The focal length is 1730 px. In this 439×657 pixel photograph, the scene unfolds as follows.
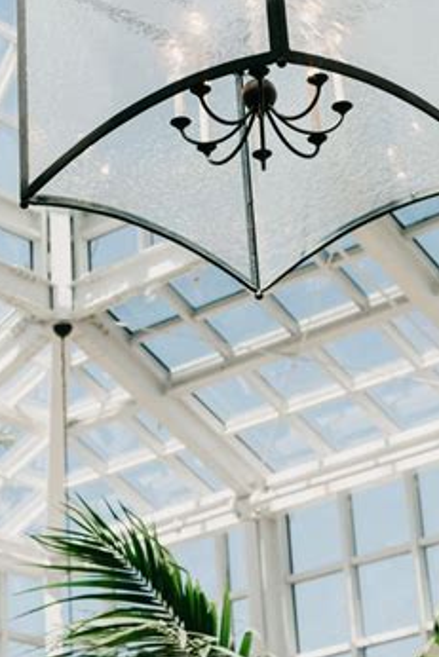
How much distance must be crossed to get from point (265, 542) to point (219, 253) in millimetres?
10775

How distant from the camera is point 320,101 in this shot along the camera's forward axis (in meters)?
4.06

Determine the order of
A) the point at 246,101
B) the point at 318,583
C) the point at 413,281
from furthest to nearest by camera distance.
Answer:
1. the point at 318,583
2. the point at 413,281
3. the point at 246,101

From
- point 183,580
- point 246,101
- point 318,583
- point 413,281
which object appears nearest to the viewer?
point 183,580

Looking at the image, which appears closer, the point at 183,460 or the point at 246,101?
the point at 246,101

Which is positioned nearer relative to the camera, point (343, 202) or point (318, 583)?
point (343, 202)

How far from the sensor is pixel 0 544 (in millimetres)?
15010

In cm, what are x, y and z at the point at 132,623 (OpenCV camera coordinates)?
(-13, 45, 266)

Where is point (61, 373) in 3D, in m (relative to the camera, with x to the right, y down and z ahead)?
(-1.17, 0.33, 12.85)

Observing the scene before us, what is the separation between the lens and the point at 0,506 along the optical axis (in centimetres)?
1511

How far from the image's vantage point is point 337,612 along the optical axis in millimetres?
14348

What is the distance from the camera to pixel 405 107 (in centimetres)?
393

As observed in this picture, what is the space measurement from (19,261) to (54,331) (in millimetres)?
582

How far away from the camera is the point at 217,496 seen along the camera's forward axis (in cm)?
1499

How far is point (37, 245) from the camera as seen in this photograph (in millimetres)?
12961

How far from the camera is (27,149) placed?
3.48 meters

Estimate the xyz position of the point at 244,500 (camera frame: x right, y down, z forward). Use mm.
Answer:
(209, 1458, 14826)

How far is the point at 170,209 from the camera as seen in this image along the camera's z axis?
4087mm

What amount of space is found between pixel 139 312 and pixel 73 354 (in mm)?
762

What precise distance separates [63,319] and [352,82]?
8.92 meters

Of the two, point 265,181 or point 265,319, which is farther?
point 265,319

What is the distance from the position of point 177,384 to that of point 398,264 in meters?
2.64

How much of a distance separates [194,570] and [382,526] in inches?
73.6
